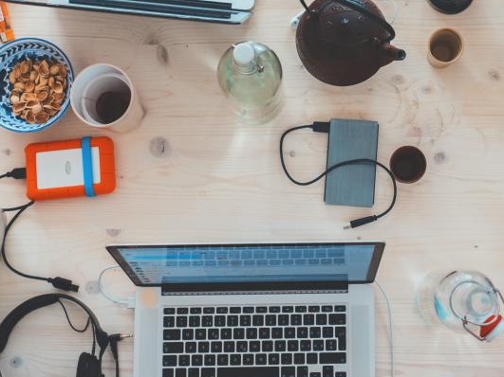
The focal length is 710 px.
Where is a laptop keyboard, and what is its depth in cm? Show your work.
Pixel: (253, 342)
Edges: (162, 344), (345, 340)
Size in the image = √((345 − 162)² + (344 − 340)²) = 183 px
Real size ≈ 26.1 cm
Distance = focal length × real size / size in the image = 710 × 26.1 / 183 = 101.3 cm
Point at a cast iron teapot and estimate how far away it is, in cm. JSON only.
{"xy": [344, 38], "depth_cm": 92.5}
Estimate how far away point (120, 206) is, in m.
1.07
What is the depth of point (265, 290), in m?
1.02
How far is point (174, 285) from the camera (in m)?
1.03
